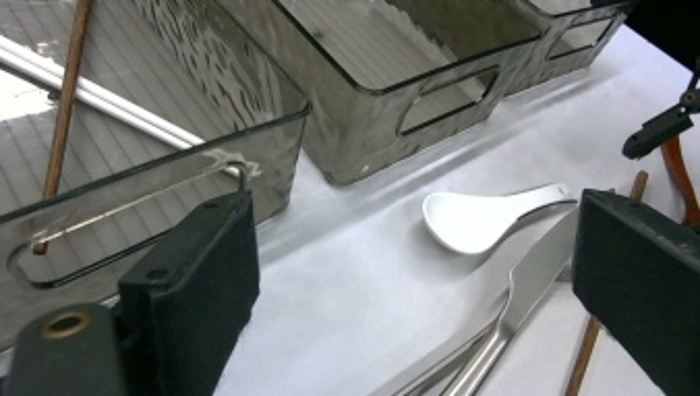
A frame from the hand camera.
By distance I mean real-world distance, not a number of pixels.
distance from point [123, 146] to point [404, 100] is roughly 154 mm
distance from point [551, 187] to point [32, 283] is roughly 279 mm
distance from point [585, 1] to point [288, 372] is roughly 420 mm
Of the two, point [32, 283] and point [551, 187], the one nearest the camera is point [32, 283].
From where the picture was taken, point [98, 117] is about 260 mm away.
